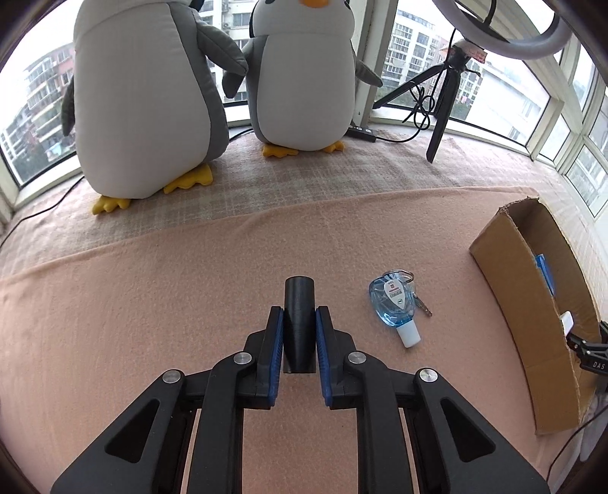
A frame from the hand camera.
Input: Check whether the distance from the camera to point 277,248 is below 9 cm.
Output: No
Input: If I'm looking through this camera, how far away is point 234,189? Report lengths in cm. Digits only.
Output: 21.8
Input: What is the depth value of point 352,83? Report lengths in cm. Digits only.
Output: 20.2
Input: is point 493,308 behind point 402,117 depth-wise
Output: No
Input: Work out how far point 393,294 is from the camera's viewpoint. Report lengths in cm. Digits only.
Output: 14.9
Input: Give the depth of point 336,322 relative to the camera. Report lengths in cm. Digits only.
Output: 15.3
